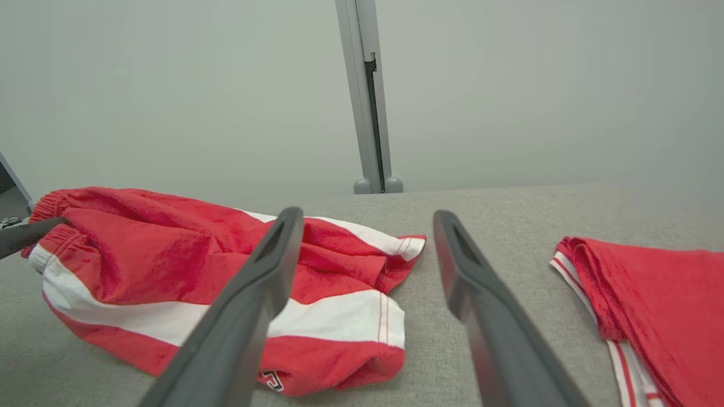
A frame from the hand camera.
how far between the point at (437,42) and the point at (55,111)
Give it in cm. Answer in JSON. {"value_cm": 90.1}
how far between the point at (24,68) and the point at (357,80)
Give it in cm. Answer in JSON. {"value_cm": 77.9}
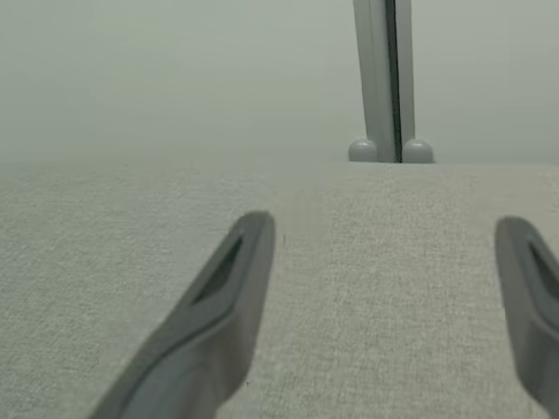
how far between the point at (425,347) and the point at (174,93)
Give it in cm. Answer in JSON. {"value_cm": 61.2}
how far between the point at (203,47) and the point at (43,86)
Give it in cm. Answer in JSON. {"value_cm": 26.1}
